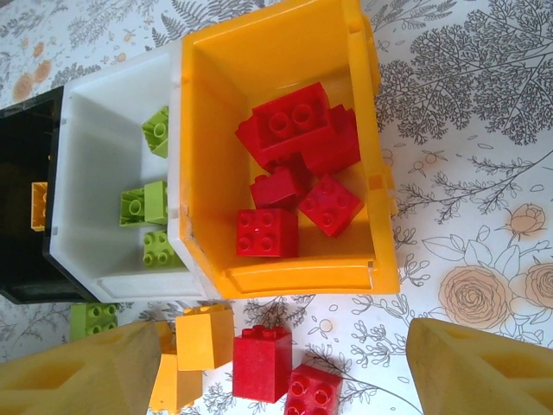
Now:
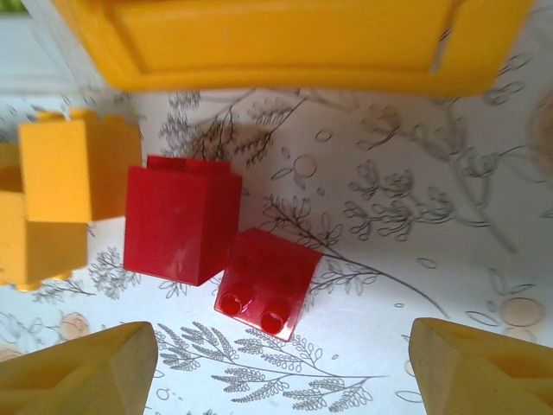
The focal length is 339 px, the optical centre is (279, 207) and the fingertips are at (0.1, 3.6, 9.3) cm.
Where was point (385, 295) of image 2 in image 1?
[383, 402]
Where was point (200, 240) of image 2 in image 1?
[273, 376]
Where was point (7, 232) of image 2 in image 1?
[166, 378]
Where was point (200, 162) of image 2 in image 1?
[270, 332]
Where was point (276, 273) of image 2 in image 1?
[316, 392]
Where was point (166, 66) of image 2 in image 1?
[251, 289]
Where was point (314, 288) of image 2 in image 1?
[341, 400]
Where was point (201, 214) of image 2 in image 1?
[272, 362]
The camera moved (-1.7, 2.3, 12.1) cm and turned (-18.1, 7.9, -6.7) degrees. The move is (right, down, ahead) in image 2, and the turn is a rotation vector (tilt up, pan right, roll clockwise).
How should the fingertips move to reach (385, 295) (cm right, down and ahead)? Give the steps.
Match in image 1: (383, 402)
Lens distortion: small
Corrected for the turn = (383, 402) rotated by (18.1, -7.9, 6.7) degrees = (310, 281)
Disparity in x = 310 - 385 = -75 px
Pixels from centre = 310 - 279 = 31 px
Depth = (focal length × move right - pixels from centre × move ahead) / disparity = (339 × (-1.7) - 31 × 12.1) / (-75) = (-576.3 - 375.1) / (-75) = -951.4 / (-75) = 12.7 cm
Right of the camera = (x - centre x) × depth / focal length = (385 - 279) × 12.7 / 339 = 4.0 cm
Down from the camera = (y - centre y) × depth / focal length = (295 - 207) × 12.7 / 339 = 3.3 cm
From the fingertips = (right, down, depth) - fingertips = (4.0, 3.3, 12.7) - (0.1, 3.6, 9.3) = (3.9, -0.3, 3.4) cm
Is that point where the fingertips would close? no
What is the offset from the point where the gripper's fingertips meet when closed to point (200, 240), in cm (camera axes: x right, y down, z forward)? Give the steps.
Match in image 1: (273, 376)
Lens distortion: small
Corrected for the turn = (273, 376) rotated by (18.1, -7.9, 6.7) degrees = (216, 254)
Disparity in x = 216 - 200 = 16 px
Pixels from centre = 216 - 279 = -63 px
Depth = (focal length × move right - pixels from centre × move ahead) / disparity = (339 × (-1.7) - (-63) × 12.1) / 16 = (-576.3 - (-762.3)) / 16 = 186 / 16 = 11.6 cm
Right of the camera = (x - centre x) × depth / focal length = (200 - 279) × 11.6 / 339 = -2.7 cm
Down from the camera = (y - centre y) × depth / focal length = (240 - 207) × 11.6 / 339 = 1.1 cm
From the fingertips = (right, down, depth) - fingertips = (-2.7, 1.1, 11.6) - (0.1, 3.6, 9.3) = (-2.8, -2.5, 2.3) cm
Is that point where the fingertips would close? no
